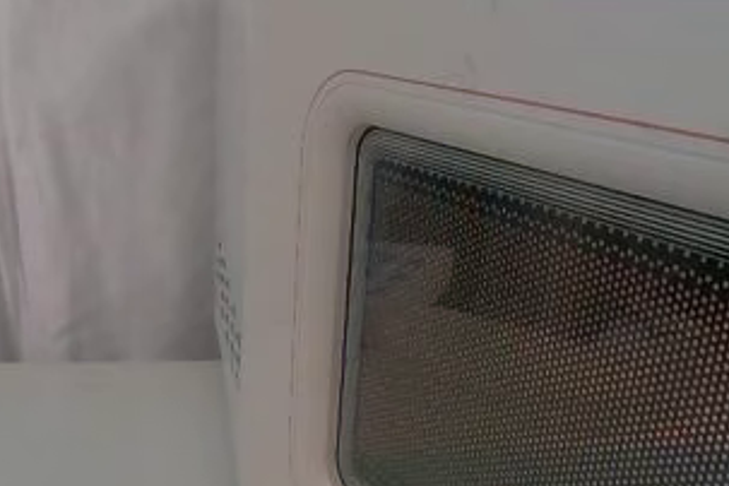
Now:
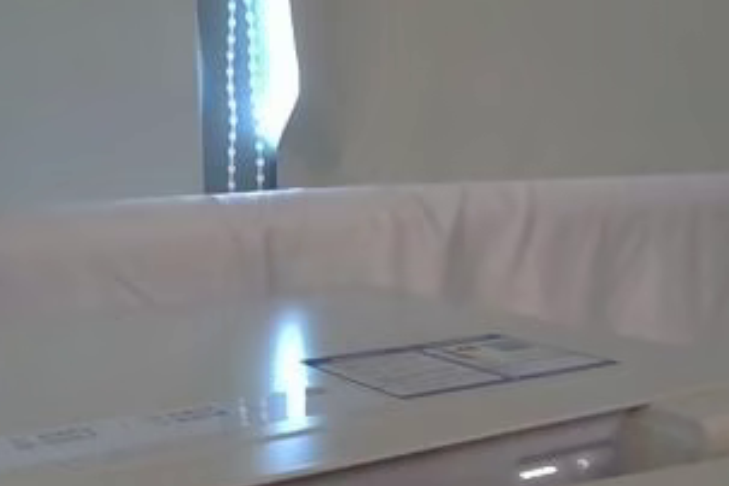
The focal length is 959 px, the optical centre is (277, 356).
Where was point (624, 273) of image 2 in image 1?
out of view
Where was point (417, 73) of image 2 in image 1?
out of view
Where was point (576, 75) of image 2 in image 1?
out of view
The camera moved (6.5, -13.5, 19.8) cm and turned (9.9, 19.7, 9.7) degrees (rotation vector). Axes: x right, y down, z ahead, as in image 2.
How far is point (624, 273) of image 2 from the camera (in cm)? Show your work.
Match in image 1: out of view, so can't triangulate
Estimated depth: about 70.5 cm
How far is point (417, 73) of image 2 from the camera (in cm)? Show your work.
Match in image 1: out of view, so can't triangulate
Estimated depth: about 87.2 cm
